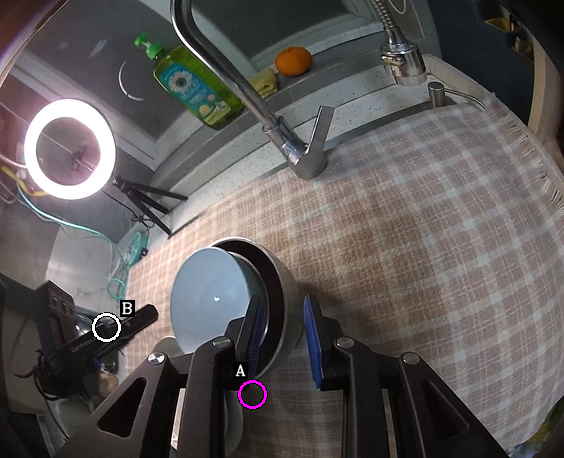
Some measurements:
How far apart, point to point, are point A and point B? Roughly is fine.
About 18 centimetres

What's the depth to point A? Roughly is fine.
About 22 centimetres

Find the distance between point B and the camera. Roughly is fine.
About 15 centimetres

